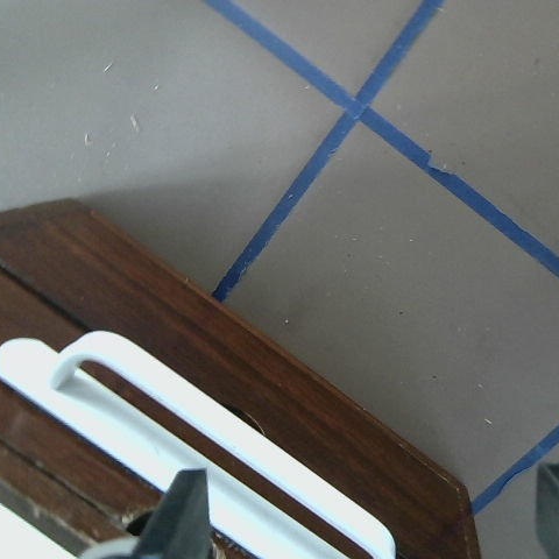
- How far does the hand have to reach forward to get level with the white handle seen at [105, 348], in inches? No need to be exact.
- Something like 2 in.
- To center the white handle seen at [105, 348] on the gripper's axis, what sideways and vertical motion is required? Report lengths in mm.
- Move the gripper 99 mm to the left and 27 mm up.
